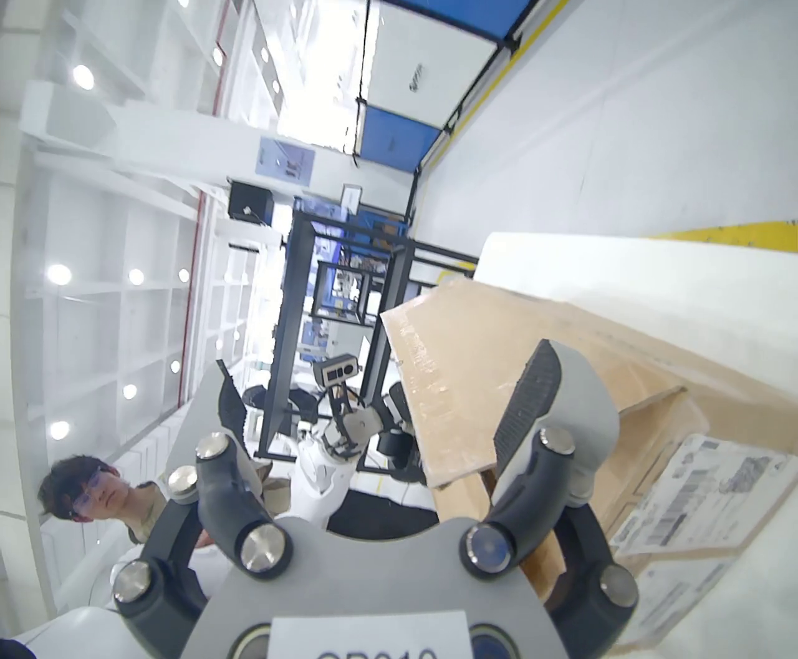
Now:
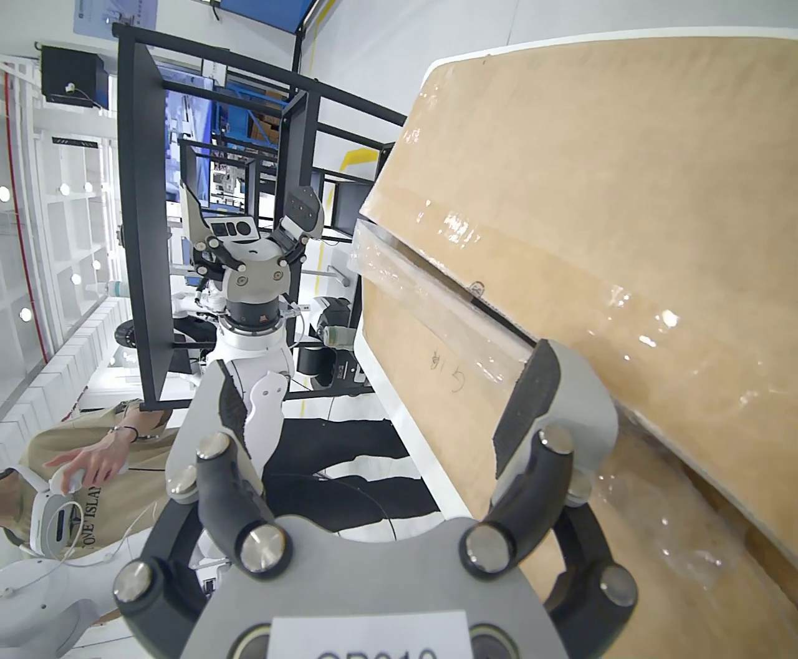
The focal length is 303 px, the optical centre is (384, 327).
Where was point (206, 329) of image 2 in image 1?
[308, 400]
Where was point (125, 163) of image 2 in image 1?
[287, 287]
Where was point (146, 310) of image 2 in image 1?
[276, 384]
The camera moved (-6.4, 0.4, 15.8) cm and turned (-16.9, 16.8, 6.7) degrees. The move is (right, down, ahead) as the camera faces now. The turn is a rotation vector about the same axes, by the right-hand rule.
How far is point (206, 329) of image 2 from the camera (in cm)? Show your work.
Same point in image 1: (308, 400)
Lens distortion: small
Without the rotation = (308, 400) rotated by (16.9, -16.8, -6.7) degrees = (212, 327)
Disparity in x = 212 - 206 = 6 px, too small to triangulate
Depth ≈ 143.4 cm
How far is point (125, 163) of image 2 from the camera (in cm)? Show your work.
Same point in image 1: (287, 287)
Lens distortion: too large to triangulate
Depth ≈ 52.4 cm
